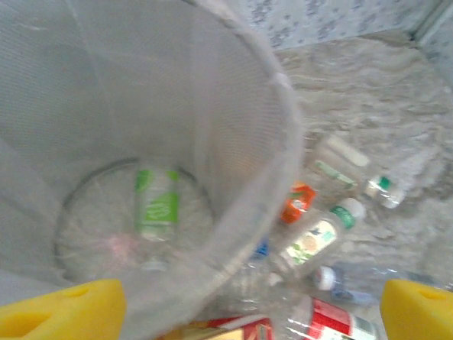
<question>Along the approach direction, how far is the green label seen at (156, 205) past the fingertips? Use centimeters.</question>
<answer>~26.5cm</answer>
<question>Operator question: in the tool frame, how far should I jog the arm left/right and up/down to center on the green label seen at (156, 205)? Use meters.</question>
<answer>left by 0.122m, down by 0.120m</answer>
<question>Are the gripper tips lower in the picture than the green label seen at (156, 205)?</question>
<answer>yes</answer>
